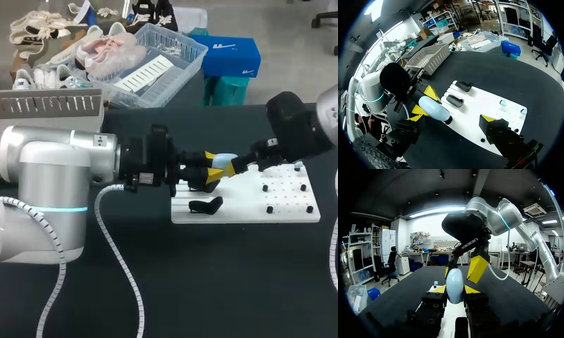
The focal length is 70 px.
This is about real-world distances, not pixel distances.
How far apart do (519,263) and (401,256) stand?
4.73m

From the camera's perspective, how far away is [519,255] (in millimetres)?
2469

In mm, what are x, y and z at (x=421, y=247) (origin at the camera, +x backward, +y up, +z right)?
(-3155, 475, -1599)

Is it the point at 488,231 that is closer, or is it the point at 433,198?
the point at 488,231

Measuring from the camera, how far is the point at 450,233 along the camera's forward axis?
188 mm

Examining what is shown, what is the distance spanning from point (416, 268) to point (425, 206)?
8.819 feet

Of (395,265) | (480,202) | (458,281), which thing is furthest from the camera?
(395,265)

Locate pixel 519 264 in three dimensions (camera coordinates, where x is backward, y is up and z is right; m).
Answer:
(-2.338, -0.288, 2.761)

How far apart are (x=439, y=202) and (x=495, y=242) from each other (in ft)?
9.61

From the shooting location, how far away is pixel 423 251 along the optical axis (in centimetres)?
281.3

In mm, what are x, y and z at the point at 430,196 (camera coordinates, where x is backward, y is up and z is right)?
(-2322, 2703, -1112)

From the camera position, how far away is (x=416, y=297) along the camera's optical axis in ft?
0.79

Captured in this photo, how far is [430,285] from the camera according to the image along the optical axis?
346 millimetres

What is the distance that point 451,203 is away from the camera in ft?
8.02

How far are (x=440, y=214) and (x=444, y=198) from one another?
82.3 centimetres

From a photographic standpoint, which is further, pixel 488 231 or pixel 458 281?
pixel 488 231

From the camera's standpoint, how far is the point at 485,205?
22.8 centimetres

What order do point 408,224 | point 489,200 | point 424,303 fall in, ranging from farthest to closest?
point 408,224 > point 489,200 > point 424,303

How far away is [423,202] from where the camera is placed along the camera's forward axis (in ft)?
7.90

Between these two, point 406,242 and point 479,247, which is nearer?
point 479,247

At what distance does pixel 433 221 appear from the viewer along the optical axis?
3.03 metres

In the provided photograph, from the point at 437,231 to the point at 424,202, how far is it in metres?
1.57

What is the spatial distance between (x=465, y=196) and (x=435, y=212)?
1.59 meters
